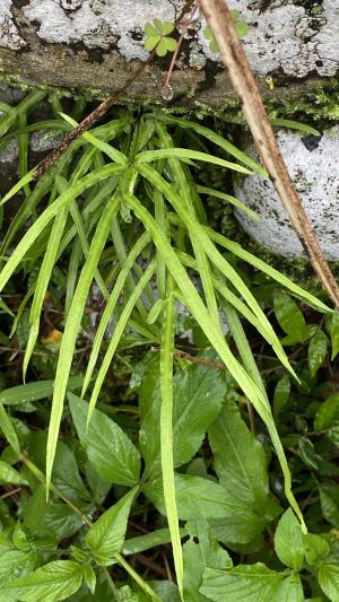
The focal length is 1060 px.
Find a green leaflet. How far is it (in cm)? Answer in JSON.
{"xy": [185, 411], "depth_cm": 62.2}
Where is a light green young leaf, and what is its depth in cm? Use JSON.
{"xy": [210, 324], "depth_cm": 51.8}
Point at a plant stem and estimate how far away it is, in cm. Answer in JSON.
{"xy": [89, 524], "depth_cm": 61.8}
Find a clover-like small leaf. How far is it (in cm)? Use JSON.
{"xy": [159, 37], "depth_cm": 52.8}
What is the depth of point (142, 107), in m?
0.62
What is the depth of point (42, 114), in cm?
66.8
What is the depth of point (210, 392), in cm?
62.7
